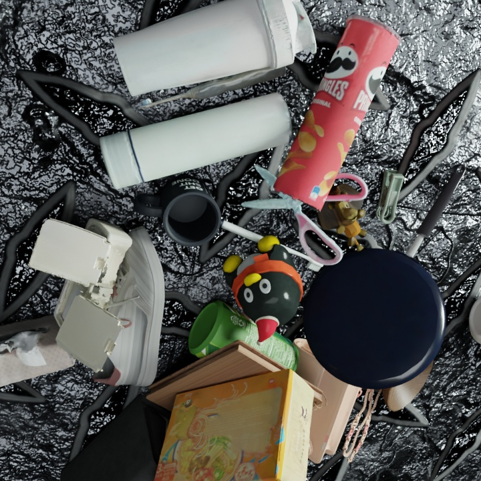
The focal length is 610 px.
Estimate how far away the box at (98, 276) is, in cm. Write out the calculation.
Opposite edges: (99, 220), (82, 364)
True size parallel to the image plane ≈ 16.7 cm
Apparent size = √((99 - 82)² + (364 - 220)²) = 145 px
Distance = focal length × true size / apparent size = 610 × 16.7 / 145 = 70.3 cm
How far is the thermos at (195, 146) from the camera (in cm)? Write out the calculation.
Opposite edges: (104, 163), (289, 114)
True size parallel to the image plane ≈ 23.7 cm
Apparent size = √((289 - 104)² + (163 - 114)²) = 191 px
Distance = focal length × true size / apparent size = 610 × 23.7 / 191 = 75.7 cm
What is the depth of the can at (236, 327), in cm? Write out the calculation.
Opposite edges: (188, 338), (298, 353)
True size parallel to the image plane ≈ 15.8 cm
Apparent size = √((298 - 188)² + (353 - 338)²) = 111 px
Distance = focal length × true size / apparent size = 610 × 15.8 / 111 = 86.8 cm
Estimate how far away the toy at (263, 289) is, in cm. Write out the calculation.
Opposite edges: (231, 255), (274, 332)
True size parallel to the image plane ≈ 12.0 cm
Apparent size = √((274 - 231)² + (332 - 255)²) = 88 px
Distance = focal length × true size / apparent size = 610 × 12.0 / 88 = 83.2 cm
